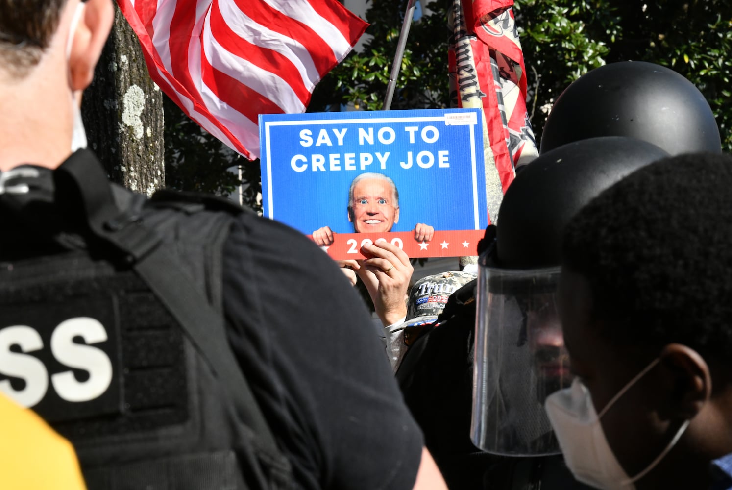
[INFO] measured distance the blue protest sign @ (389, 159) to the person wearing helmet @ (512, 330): 3 feet
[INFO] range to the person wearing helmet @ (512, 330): 6 feet
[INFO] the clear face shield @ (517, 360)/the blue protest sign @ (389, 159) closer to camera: the clear face shield
